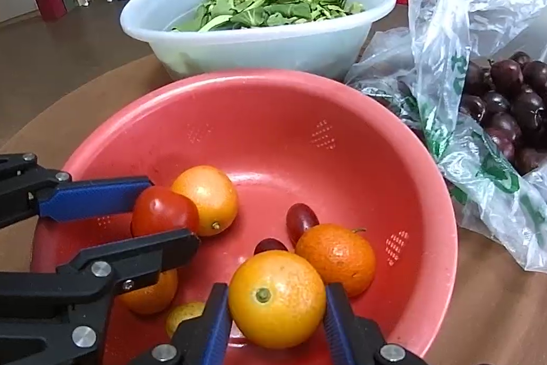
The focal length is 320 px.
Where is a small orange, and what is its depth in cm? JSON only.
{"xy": [276, 292], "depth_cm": 10.3}
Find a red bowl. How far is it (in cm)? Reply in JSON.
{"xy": [291, 137], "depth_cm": 19.6}
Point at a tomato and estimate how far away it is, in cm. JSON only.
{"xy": [162, 208], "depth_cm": 13.9}
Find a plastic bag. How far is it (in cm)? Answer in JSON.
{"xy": [482, 1], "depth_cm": 14.6}
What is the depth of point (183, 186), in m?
0.166
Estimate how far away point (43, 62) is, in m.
1.456
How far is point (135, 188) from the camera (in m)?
0.149
